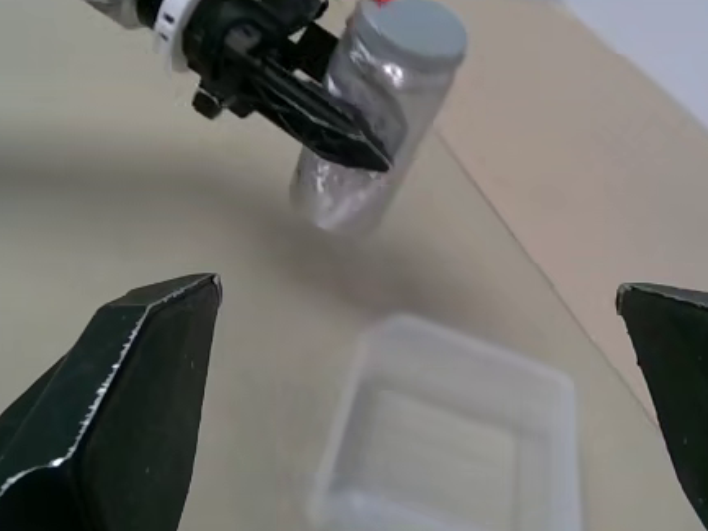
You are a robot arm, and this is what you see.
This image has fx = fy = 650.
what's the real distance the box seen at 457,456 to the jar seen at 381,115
16.4 centimetres
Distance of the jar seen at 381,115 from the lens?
28.6 centimetres
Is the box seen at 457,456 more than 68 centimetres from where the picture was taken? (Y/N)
N
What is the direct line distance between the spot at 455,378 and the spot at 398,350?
3.4 centimetres
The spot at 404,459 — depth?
30.0 centimetres
